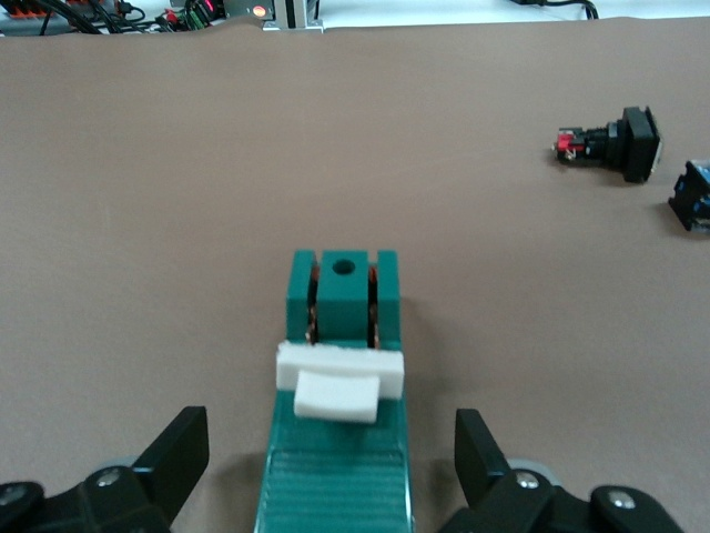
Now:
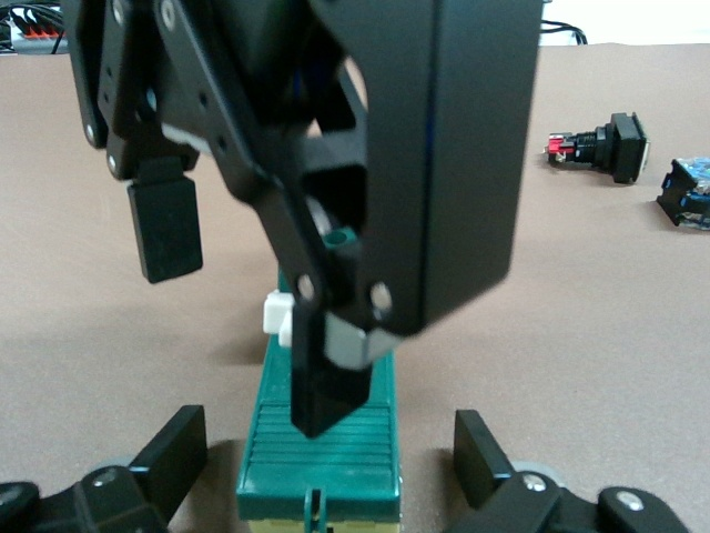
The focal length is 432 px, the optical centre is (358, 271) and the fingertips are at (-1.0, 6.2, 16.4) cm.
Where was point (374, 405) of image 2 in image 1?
[385, 450]
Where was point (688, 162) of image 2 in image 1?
[703, 164]
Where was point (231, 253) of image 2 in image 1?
[232, 266]
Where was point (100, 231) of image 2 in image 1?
[100, 242]
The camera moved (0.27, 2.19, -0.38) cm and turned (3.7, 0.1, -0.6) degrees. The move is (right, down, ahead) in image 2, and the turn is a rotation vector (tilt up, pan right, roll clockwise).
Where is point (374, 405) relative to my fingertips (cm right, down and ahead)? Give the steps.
In image 1: (385, 450)
Lens distortion: small
With the camera's turn undone = (385, 450) rotated by (-3.7, -0.1, 0.6) degrees = (383, 484)
Parallax in y = 484 − 405 = 79 px
Pixels from centre = 484 − 271 = 213 px
Depth = (focal length × move down − pixels from centre × move ahead) / parallax = (432 × 2.19 − 213 × (-0.38)) / 79 = (946.08 − (-80.94)) / 79 = 1027.02 / 79 = 13.0 cm
Right of the camera = (x − centre x) × depth / focal length = (374 − 358) × 13.0 / 432 = 0.5 cm
Down from the camera = (y − centre y) × depth / focal length = (405 − 271) × 13.0 / 432 = 4.0 cm
Offset = (right, down, depth) − fingertips = (0.5, 4.0, 13.0) − (-1.0, 6.2, 16.4) = (1.5, -2.2, -3.4) cm
Is that point where the fingertips would close? no
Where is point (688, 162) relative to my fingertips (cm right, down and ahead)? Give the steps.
In image 1: (703, 164)
Lens distortion: small
With the camera's turn undone = (703, 164) rotated by (-3.7, -0.1, 0.6) degrees = (698, 197)
Parallax in y = 197 − 162 = 35 px
Pixels from centre = 197 − 271 = -74 px
Depth = (focal length × move down − pixels from centre × move ahead) / parallax = (432 × 2.19 − (-74) × (-0.38)) / 35 = (946.08 − 28.12) / 35 = 917.96 / 35 = 26.2 cm
Right of the camera ≈ 20.3 cm
Down from the camera ≈ -6.7 cm
Offset = (right, down, depth) − fingertips = (20.3, -6.7, 26.2) − (-1.0, 6.2, 16.4) = (21.3, -12.9, 9.8) cm
Is that point where the fingertips would close? no
